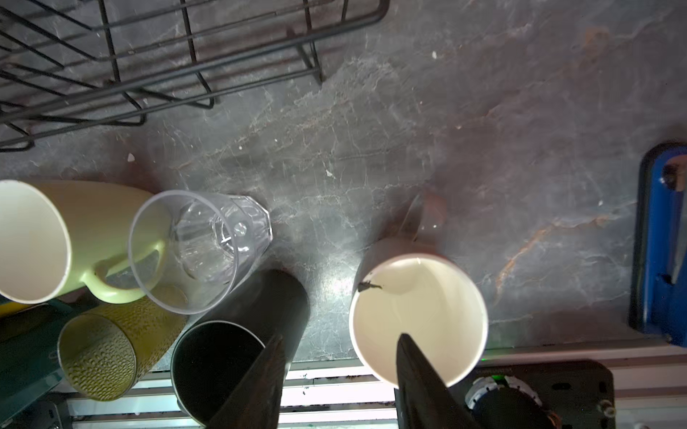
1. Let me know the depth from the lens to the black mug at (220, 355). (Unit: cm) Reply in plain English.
The black mug at (220, 355) has a depth from the camera of 21.4 cm.
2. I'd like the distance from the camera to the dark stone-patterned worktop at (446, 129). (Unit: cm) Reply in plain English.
The dark stone-patterned worktop at (446, 129) sits 23.0 cm from the camera.
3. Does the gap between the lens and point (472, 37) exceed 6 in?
Yes
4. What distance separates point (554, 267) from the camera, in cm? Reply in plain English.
Looking through the camera, point (554, 267) is about 23.6 cm away.
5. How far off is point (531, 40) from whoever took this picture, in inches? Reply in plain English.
The z-distance from the camera to point (531, 40) is 8.5 in.
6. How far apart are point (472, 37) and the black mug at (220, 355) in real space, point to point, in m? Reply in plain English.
From point (472, 37) to the black mug at (220, 355) it is 0.347 m.
